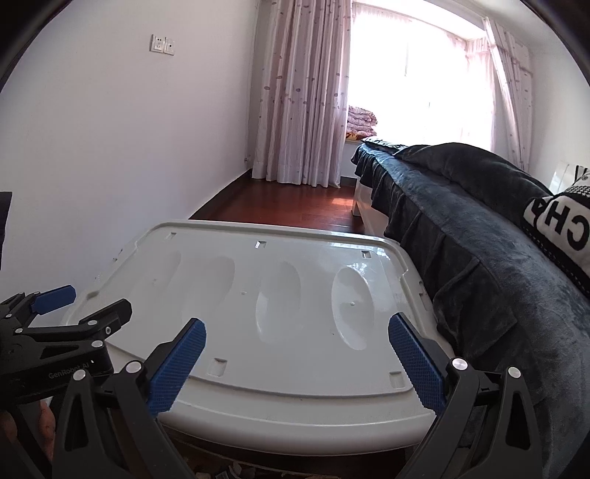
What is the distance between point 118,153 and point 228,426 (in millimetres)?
837

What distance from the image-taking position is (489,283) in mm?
225

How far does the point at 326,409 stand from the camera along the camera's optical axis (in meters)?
0.208

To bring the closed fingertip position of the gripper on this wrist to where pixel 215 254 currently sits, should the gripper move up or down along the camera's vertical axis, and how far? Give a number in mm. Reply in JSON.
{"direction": "up", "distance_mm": 40}

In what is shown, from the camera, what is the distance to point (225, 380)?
0.742 ft

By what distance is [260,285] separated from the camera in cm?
37.4

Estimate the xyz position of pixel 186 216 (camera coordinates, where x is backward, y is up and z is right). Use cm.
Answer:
(-110.9, 21.0, -60.2)

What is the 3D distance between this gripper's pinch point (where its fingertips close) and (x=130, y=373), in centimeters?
9.5

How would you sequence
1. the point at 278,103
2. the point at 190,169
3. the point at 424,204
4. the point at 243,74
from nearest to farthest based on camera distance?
the point at 424,204
the point at 190,169
the point at 243,74
the point at 278,103

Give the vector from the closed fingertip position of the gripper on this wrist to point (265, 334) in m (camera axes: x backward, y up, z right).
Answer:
(-0.165, -0.071, -0.045)

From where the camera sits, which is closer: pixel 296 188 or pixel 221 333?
pixel 221 333

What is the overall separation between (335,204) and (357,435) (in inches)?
63.52

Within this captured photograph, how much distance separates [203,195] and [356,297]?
3.992 feet

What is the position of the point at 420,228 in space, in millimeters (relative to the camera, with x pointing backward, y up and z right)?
(-448, 60, 273)

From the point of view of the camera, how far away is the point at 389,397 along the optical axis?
0.712 ft

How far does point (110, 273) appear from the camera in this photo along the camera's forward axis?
1.115 ft

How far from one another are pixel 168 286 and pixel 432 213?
0.531 m

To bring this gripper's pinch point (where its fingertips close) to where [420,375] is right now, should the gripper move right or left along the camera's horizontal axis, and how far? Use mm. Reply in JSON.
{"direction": "right", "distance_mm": 47}

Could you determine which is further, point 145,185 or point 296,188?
point 296,188

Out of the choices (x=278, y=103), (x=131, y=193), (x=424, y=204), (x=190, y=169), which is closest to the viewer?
(x=424, y=204)

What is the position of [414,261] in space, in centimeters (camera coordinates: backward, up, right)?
(-45.8, -1.4, 26.0)

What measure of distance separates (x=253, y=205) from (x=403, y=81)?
195.8 cm

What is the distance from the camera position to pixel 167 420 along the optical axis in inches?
6.70

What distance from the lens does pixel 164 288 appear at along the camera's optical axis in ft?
1.125

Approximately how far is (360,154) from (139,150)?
113.3 cm

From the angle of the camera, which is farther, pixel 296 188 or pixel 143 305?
pixel 296 188

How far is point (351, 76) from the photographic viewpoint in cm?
158.4
